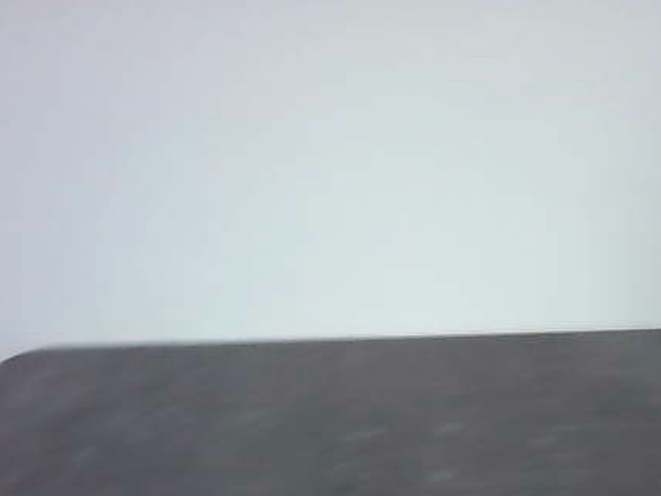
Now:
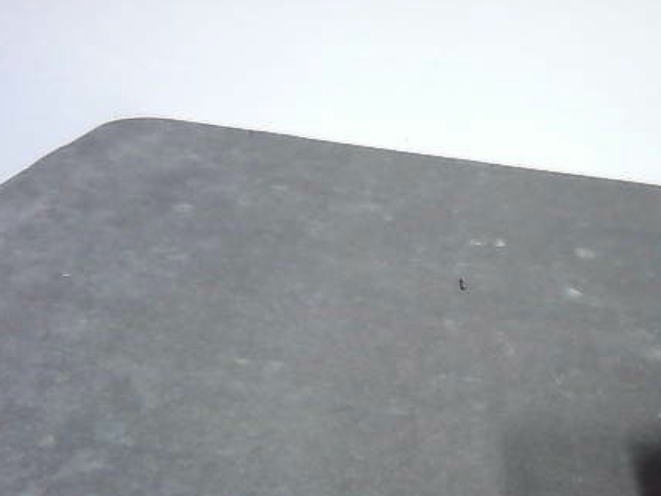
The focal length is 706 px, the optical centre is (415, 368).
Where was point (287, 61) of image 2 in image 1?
[162, 283]
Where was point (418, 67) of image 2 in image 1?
[282, 272]
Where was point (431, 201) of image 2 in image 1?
[310, 396]
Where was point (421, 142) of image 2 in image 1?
[296, 331]
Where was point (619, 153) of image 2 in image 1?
[470, 314]
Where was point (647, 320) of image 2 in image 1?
[505, 494]
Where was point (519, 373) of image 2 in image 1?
out of view
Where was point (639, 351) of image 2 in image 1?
out of view
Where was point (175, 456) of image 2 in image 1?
out of view
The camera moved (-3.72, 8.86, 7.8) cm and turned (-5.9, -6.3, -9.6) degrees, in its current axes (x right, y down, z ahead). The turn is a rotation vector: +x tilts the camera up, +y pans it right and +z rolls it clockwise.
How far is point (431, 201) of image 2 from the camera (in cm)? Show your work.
Match in image 1: (310, 396)
Lens distortion: small
Without the rotation = (310, 396) rotated by (5.9, 6.3, 9.6) degrees = (391, 312)
Parallax in y = 312 - 201 = 111 px
Pixels from centre = 312 - 368 = -56 px
Depth = (focal length * move down - pixels from centre * move ahead) / parallax = (706 * 8.86 - (-56) * 7.8) / 111 = (6255.16 - (-436.8)) / 111 = 6691.96 / 111 = 60.3 cm
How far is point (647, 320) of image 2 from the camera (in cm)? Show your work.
Match in image 1: (505, 494)
Lens distortion: small
Without the rotation = (505, 494) rotated by (5.9, 6.3, 9.6) degrees = (567, 442)
Parallax in y = 442 - 320 = 122 px
Pixels from centre = 442 - 368 = 74 px
Depth = (focal length * move down - pixels from centre * move ahead) / parallax = (706 * 8.86 - 74 * 7.8) / 122 = (6255.16 - 577.2) / 122 = 5677.96 / 122 = 46.5 cm
